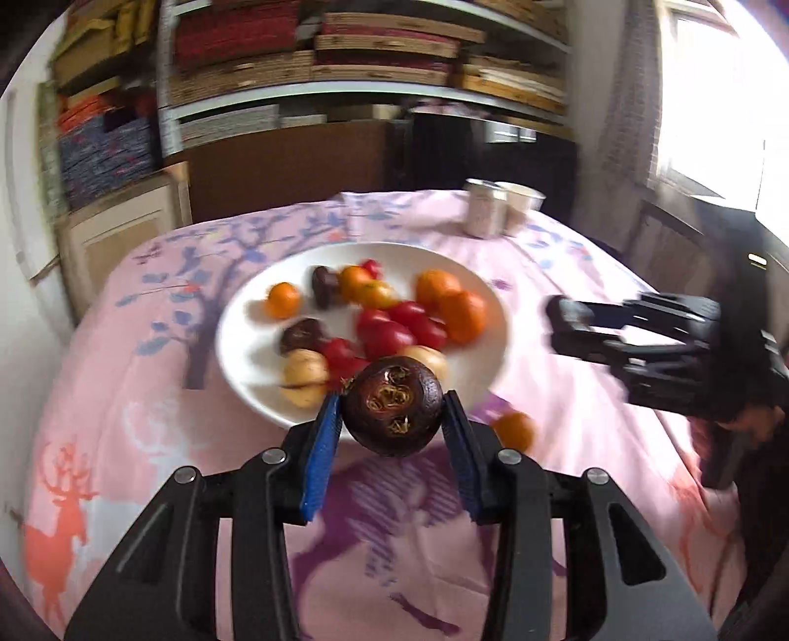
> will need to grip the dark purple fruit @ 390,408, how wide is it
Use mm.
Probably around 39 mm.
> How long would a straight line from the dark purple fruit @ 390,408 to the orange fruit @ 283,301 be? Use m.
0.20 m or so.
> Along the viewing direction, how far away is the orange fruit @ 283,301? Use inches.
Looks like 11 in.
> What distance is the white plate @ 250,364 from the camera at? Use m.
Looks like 0.23 m.
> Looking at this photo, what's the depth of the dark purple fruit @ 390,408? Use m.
Its depth is about 0.11 m.
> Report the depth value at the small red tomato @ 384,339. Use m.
Roughly 0.22 m from the viewpoint.
